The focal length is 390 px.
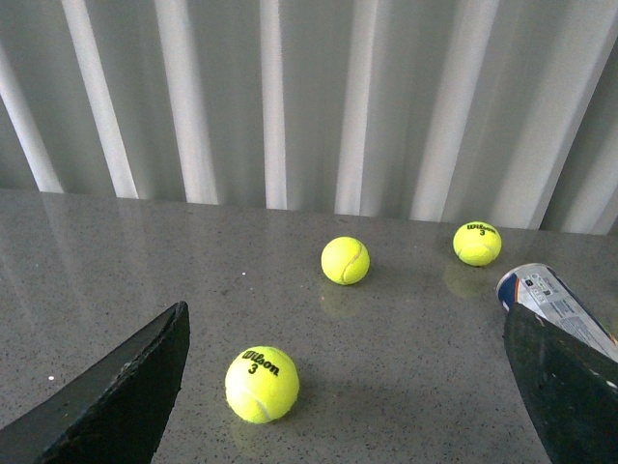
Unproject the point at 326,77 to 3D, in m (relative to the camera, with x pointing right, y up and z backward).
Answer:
(0.029, 0.254, -0.611)

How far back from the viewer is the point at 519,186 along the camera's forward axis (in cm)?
68.1

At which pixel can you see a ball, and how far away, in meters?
(262, 384), 0.330 meters

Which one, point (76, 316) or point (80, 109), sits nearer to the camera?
point (76, 316)

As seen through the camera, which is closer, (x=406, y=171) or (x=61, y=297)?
(x=61, y=297)

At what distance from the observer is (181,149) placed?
0.682 meters

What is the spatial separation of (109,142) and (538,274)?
0.686m

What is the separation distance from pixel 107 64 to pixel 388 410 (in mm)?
631

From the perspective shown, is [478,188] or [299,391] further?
[478,188]

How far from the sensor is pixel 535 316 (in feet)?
0.297

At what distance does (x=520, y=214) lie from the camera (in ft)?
2.305

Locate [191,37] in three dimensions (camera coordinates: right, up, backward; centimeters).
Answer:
(-17.5, 30.0, -57.2)

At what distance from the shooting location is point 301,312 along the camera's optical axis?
1.615 feet

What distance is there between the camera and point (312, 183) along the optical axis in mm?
715

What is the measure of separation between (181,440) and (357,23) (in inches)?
22.35

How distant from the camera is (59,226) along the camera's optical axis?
0.639 meters

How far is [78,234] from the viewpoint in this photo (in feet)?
2.039

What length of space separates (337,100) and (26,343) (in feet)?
1.761
